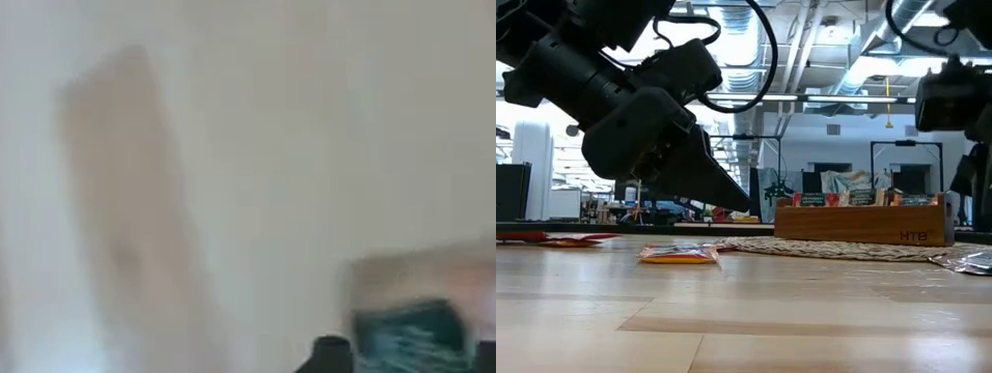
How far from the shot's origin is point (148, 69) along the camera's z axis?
0.642 ft

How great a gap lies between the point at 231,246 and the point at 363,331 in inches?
1.67

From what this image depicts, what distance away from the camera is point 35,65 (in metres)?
0.223

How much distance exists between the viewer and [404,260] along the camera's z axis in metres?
0.144

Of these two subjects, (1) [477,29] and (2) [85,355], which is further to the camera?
(2) [85,355]

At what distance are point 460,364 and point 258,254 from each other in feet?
0.189

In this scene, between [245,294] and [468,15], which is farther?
[245,294]

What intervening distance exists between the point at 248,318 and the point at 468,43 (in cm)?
8.4

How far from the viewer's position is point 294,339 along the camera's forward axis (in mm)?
156

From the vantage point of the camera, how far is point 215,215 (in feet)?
0.574

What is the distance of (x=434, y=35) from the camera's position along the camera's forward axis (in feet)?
0.486

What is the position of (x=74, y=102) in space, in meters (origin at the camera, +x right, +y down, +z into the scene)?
(-0.051, -0.024, 0.211)

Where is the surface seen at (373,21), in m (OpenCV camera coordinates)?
(0.030, -0.039, 0.158)

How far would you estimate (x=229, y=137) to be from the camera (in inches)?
6.94

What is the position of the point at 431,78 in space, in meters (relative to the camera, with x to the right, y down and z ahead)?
(0.042, -0.024, 0.147)

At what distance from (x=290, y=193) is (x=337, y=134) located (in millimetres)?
18

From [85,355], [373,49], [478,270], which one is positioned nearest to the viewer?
[478,270]

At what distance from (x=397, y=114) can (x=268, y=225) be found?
0.138ft

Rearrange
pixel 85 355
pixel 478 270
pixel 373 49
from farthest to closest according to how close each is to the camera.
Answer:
pixel 85 355 → pixel 373 49 → pixel 478 270

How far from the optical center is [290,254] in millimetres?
160

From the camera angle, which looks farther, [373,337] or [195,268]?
[195,268]

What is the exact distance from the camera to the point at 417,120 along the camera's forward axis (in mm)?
147
